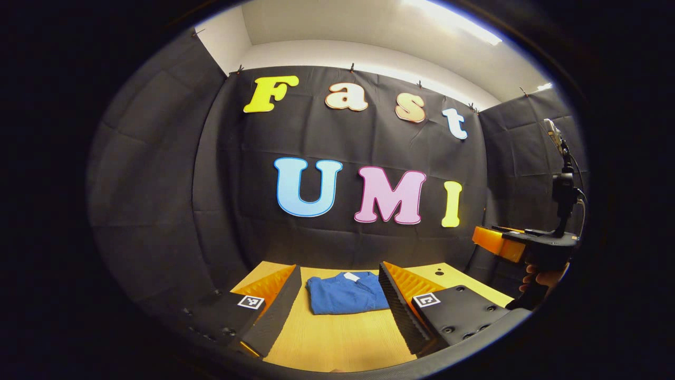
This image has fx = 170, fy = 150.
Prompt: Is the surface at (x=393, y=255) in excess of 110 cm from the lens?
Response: no

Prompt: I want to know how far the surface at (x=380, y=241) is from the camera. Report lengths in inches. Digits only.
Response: 31.9

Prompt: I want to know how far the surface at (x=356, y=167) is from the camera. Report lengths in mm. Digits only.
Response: 800

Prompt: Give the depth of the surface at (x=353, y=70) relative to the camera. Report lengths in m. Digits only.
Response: 0.802

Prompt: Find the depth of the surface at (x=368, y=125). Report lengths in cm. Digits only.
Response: 79.2

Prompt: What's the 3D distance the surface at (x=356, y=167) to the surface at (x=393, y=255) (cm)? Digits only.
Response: 56.6

